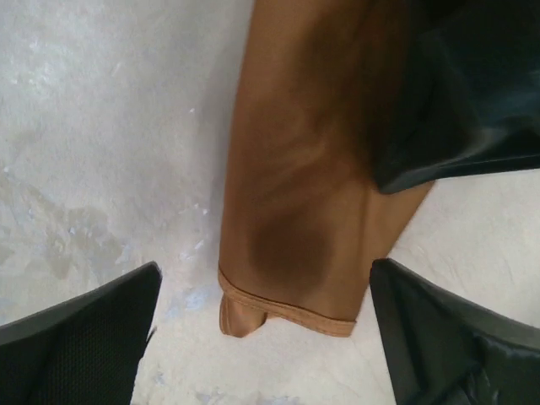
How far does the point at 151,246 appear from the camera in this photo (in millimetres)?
195

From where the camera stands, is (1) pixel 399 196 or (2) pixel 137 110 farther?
(1) pixel 399 196

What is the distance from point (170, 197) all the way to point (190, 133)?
3.5 cm

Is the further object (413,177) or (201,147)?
(201,147)

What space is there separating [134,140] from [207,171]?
3.5 cm

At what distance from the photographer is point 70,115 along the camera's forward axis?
0.160 metres

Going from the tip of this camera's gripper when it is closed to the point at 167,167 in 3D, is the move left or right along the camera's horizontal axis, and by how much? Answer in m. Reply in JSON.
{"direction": "left", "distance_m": 0.049}

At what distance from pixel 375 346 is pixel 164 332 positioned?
0.477 ft

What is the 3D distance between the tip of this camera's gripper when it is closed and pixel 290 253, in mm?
22

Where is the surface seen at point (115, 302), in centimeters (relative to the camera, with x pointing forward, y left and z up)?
(11.1, 4.6, -3.0)

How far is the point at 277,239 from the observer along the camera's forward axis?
164mm

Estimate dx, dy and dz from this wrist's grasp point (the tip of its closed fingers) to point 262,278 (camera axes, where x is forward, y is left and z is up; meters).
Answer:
(0.018, 0.004, -0.008)

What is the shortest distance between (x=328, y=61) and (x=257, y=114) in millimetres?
36

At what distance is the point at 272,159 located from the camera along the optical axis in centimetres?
15.4

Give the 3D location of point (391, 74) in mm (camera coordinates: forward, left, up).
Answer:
(155, -53, 56)

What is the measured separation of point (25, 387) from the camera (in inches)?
2.94

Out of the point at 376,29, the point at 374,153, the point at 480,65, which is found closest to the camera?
the point at 480,65

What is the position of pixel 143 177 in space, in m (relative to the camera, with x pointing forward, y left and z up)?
(0.177, 0.060, 0.012)

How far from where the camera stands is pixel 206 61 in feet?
0.512

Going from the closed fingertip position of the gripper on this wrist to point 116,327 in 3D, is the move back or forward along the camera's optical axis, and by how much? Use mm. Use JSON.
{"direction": "back", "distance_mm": 37}

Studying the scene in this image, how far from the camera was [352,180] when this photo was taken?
0.169 m

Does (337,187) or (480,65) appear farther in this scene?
(337,187)

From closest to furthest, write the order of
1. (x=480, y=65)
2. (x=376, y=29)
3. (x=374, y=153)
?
1. (x=480, y=65)
2. (x=376, y=29)
3. (x=374, y=153)

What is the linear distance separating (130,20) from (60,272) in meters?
0.132

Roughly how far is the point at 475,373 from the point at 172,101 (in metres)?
0.148

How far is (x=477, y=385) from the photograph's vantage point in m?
0.072

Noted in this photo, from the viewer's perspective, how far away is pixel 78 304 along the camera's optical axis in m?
0.100
